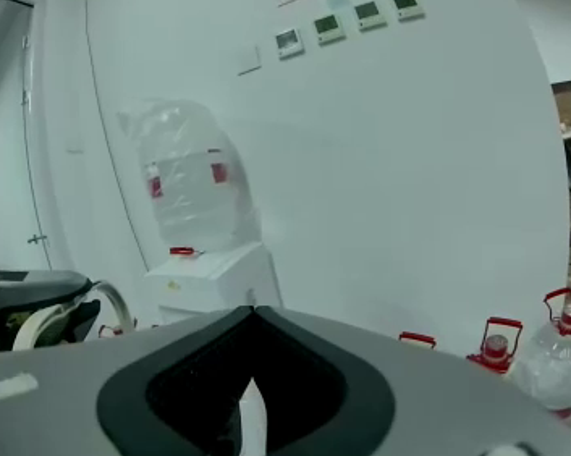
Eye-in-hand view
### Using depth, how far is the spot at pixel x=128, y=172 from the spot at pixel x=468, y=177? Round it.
About 116 cm apart.

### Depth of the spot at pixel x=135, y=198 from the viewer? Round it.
87 cm or so.

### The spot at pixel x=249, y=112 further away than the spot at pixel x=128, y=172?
Nope.

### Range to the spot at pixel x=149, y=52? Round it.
Roughly 71 cm.

